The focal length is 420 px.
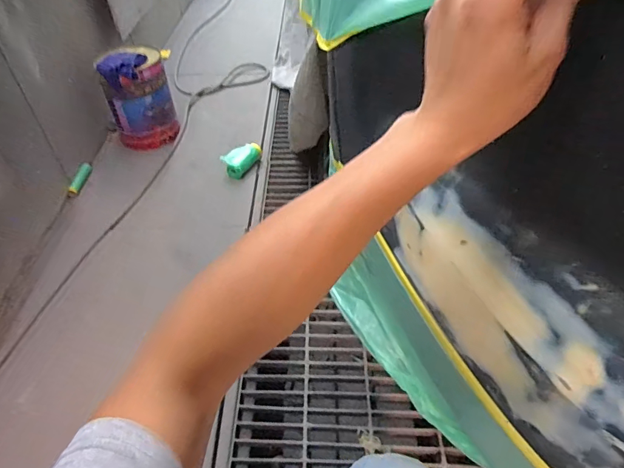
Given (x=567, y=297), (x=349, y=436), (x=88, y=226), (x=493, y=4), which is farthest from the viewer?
(x=88, y=226)

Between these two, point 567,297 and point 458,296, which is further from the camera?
point 458,296

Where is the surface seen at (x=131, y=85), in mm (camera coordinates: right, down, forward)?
(-669, -547, 1520)

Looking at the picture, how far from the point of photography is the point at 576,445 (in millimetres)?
362

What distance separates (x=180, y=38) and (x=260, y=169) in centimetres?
114.1

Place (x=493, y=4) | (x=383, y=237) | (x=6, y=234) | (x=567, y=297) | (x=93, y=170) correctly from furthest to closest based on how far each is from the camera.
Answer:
(x=93, y=170) > (x=6, y=234) > (x=383, y=237) > (x=567, y=297) > (x=493, y=4)

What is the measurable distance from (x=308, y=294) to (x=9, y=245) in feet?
4.123

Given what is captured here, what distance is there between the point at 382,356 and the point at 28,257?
108.0 cm

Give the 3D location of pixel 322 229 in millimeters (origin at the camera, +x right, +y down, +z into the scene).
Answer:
(6, -3, 284)

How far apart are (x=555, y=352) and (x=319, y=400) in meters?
0.749

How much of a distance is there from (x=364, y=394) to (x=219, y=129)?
1.238 m

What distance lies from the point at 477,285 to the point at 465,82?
9.16 inches

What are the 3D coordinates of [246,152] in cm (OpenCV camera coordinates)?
(-24.9, -30.9, 158.2)

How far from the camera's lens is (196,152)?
5.589 feet

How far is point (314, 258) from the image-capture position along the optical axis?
286mm

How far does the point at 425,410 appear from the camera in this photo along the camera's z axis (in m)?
0.790

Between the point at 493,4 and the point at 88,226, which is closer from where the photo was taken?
the point at 493,4

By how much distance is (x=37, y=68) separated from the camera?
1292 mm

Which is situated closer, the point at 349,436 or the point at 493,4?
the point at 493,4

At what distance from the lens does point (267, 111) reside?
6.213 ft

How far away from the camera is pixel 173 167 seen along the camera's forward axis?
166.0cm

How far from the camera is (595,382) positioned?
0.339 m

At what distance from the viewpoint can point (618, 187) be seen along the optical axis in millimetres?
320
